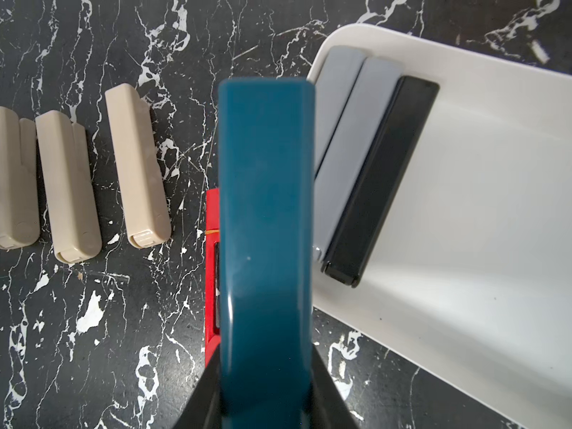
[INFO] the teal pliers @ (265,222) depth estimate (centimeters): 6
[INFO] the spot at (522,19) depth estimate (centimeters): 20
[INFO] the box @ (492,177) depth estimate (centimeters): 19
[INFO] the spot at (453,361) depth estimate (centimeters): 18
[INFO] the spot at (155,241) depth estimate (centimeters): 21
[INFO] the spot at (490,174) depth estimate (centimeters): 19
